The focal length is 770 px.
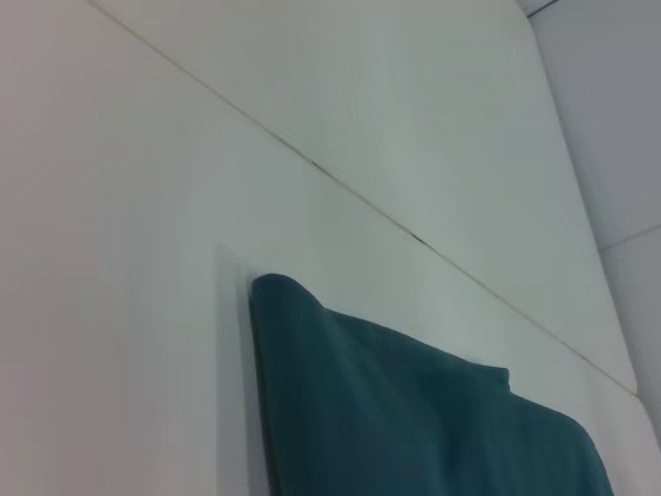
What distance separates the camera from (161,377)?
27.0 centimetres

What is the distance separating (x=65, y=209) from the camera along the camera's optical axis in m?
0.264

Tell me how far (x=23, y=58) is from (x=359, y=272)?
0.667 feet

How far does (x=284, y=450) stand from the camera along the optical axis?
29.3 cm

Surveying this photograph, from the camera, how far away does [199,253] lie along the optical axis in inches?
12.34

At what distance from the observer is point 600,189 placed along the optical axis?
95.0 centimetres

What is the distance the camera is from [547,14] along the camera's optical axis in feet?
3.534

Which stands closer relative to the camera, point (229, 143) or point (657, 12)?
point (229, 143)

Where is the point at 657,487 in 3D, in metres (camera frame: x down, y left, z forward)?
(0.229, -0.312, 0.737)

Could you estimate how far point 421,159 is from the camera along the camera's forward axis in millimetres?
559

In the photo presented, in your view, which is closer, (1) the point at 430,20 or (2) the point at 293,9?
(2) the point at 293,9

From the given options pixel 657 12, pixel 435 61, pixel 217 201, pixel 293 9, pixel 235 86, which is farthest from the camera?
pixel 657 12

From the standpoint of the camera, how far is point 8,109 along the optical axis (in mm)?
262

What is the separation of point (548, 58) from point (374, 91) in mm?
601

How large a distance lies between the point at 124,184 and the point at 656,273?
0.731 metres

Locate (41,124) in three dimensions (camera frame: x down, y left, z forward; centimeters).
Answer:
(-4.3, 10.0, 27.1)

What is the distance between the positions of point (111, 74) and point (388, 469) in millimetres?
195

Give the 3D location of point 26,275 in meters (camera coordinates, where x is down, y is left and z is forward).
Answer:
(0.009, 0.094, 0.240)

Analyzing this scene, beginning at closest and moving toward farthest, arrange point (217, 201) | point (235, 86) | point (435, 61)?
point (217, 201), point (235, 86), point (435, 61)

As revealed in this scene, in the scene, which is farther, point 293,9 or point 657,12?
point 657,12

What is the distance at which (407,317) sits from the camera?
0.444 metres

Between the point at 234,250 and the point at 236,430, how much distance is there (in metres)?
0.080

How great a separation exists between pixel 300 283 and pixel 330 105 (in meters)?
0.147
